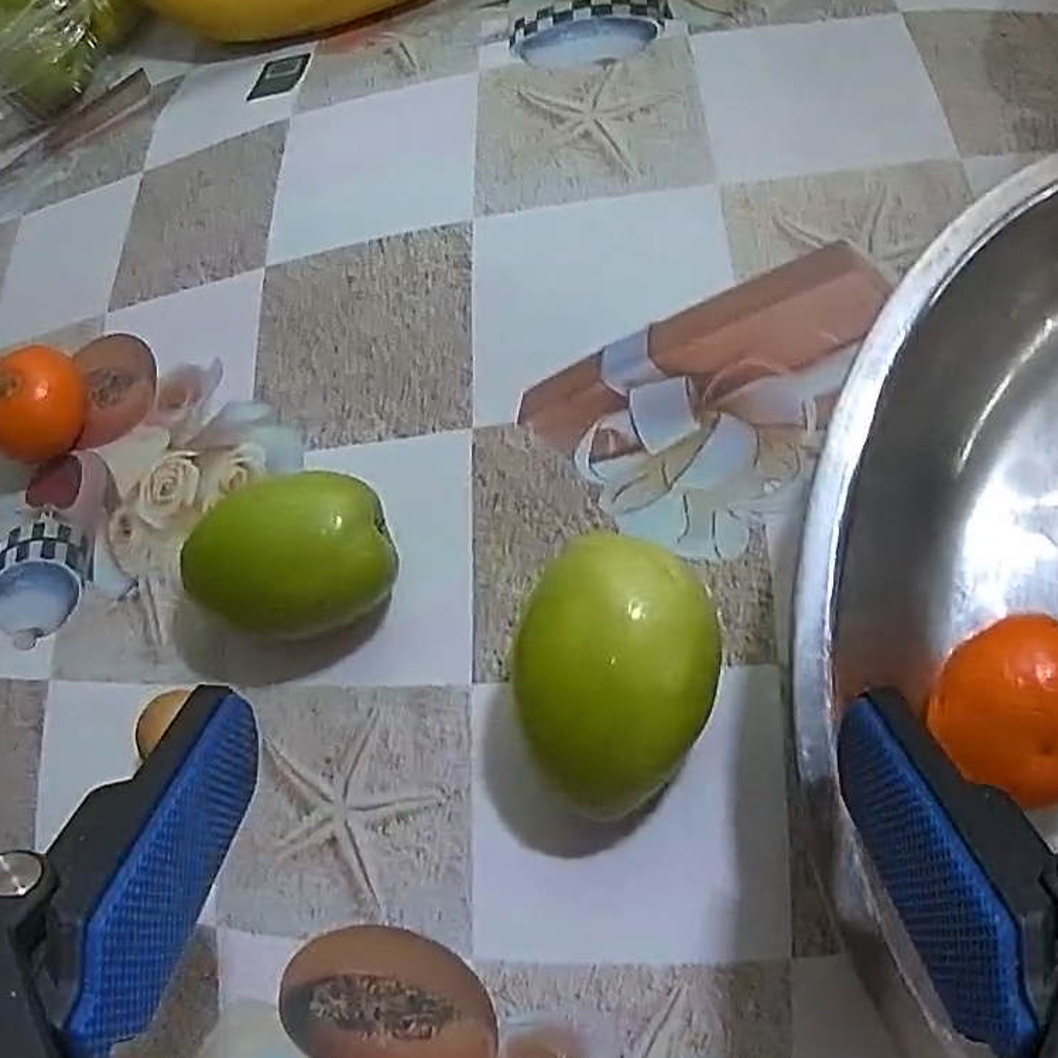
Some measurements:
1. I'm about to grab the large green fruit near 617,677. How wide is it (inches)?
1.6 inches
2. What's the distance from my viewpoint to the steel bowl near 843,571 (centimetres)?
14.7 centimetres
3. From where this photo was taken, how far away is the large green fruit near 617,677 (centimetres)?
14.8 centimetres
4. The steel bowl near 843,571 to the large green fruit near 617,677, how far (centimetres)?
4.4 centimetres
